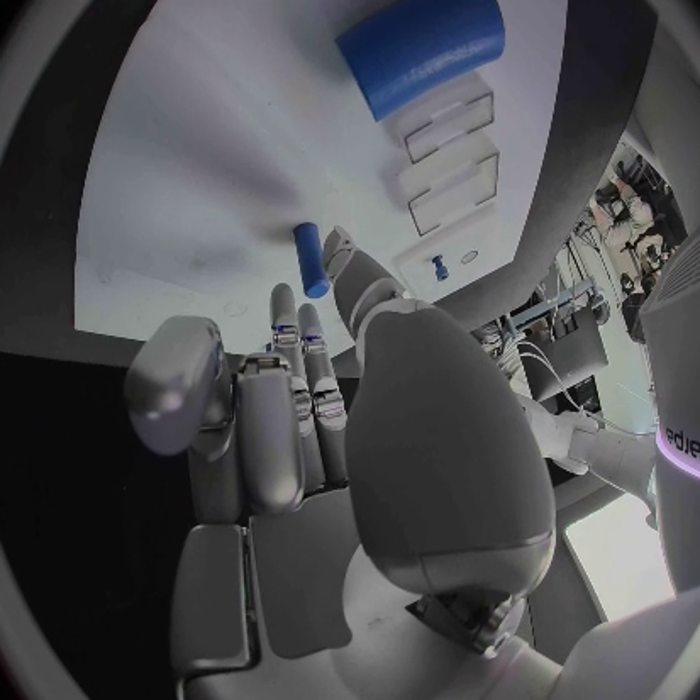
extra depth of the spot at x=202, y=307 over the spot at x=436, y=133:
8.5 cm
depth of the spot at x=458, y=187:
12.8 cm
the peg at x=311, y=258 depth (from camera):
12.7 cm
estimated depth of the spot at x=353, y=102:
8.7 cm
lens-to-spot at x=190, y=192 distance:
9.4 cm
the spot at x=227, y=180 camera distance:
9.9 cm
the spot at x=317, y=258 depth:
12.8 cm
